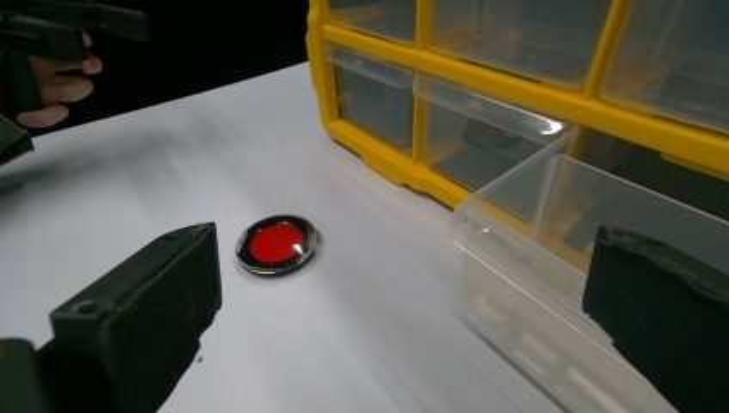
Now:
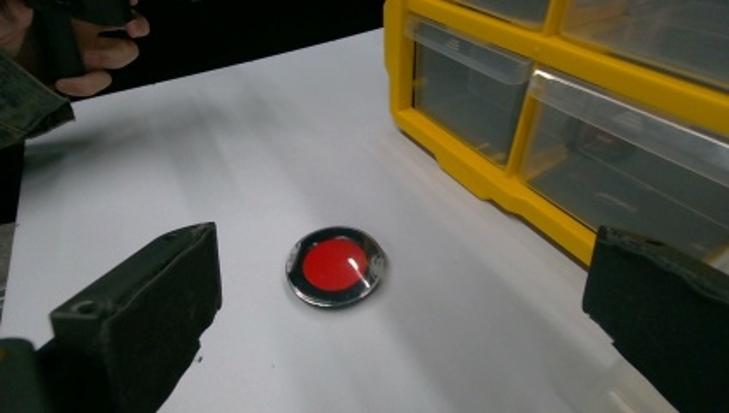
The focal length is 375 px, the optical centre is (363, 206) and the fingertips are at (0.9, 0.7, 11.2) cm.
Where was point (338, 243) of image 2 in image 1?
[280, 227]
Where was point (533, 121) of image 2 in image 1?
[424, 115]
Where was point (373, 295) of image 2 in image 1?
[309, 262]
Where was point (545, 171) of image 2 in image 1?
[445, 157]
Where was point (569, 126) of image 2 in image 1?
[462, 122]
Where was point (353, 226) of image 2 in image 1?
[292, 214]
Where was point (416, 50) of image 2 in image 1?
[337, 72]
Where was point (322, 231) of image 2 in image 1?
[266, 220]
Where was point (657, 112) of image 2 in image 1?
[492, 96]
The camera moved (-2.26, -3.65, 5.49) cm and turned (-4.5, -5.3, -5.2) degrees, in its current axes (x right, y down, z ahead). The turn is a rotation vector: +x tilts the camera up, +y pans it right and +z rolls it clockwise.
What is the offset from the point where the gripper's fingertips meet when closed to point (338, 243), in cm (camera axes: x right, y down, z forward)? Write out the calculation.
In image 1: (280, 227)
Lens distortion: small
With the camera's turn undone = (280, 227) rotated by (4.5, 5.3, 5.2) degrees = (316, 192)
Disparity in y = 192 − 243 = -51 px
Pixels from centre = 192 − 206 = -14 px
Depth = (focal length × move down − pixels from centre × move ahead) ÷ disparity = (375 × (-3.65) − (-14) × 5.49) ÷ (-51) = (-1368.75 − (-76.86)) ÷ (-51) = -1291.89 ÷ (-51) = 25.3 cm
Right of the camera = (x − centre x) × depth ÷ focal length = (338 − 363) × 25.3 ÷ 375 = -1.7 cm
Down from the camera = (y − centre y) × depth ÷ focal length = (243 − 206) × 25.3 ÷ 375 = 2.5 cm
From the fingertips = (right, down, depth) − fingertips = (-1.7, 2.5, 25.3) − (0.9, 0.7, 11.2) = (-2.6, 1.8, 14.1) cm
If I closed now, would that point be between the fingertips? no
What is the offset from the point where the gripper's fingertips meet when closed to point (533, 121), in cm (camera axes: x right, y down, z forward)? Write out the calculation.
In image 1: (424, 115)
Lens distortion: small
With the camera's turn undone = (424, 115) rotated by (4.5, 5.3, 5.2) degrees = (472, 89)
Disparity in x = 472 − 533 = -61 px
Pixels from centre = 472 − 363 = 109 px
Depth = (focal length × move right − pixels from centre × move ahead) ÷ disparity = (375 × (-2.26) − 109 × 5.49) ÷ (-61) = (-847.5 − 598.41) ÷ (-61) = -1445.91 ÷ (-61) = 23.7 cm
Right of the camera = (x − centre x) × depth ÷ focal length = (533 − 363) × 23.7 ÷ 375 = 10.7 cm
Down from the camera = (y − centre y) × depth ÷ focal length = (121 − 206) × 23.7 ÷ 375 = -5.4 cm
From the fingertips = (right, down, depth) − fingertips = (10.7, -5.4, 23.7) − (0.9, 0.7, 11.2) = (9.8, -6.1, 12.5) cm
If I closed now, would that point be between the fingertips? no
